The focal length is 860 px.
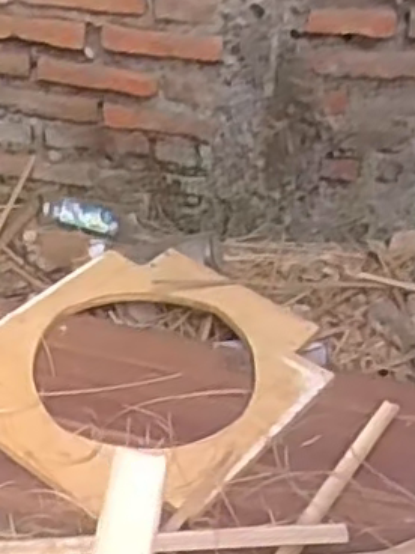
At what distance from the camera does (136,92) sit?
1.524 metres

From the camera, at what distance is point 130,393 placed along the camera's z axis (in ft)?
3.985

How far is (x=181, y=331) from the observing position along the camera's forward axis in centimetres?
141.5

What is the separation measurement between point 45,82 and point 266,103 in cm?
38.4

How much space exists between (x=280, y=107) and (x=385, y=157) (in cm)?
21.1

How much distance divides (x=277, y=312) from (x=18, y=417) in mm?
430

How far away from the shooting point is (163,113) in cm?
153.3

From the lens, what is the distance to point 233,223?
1.626 m

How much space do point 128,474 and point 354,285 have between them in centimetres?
122.6

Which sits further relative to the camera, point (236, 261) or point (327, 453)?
point (236, 261)

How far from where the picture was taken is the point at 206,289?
135.7 cm

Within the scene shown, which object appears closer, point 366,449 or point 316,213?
point 366,449

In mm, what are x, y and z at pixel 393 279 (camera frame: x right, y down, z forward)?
(321, 7, 1541)

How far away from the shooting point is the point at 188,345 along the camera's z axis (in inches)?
52.18

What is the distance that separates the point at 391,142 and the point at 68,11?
0.587 meters

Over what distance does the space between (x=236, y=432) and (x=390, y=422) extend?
0.212 m

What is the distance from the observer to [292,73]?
4.837 ft

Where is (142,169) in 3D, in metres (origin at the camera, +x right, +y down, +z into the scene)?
(-0.120, -0.192, 1.594)

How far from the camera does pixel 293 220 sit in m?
1.613

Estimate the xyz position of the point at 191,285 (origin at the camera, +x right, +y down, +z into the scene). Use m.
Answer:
(-0.025, 0.014, 1.352)
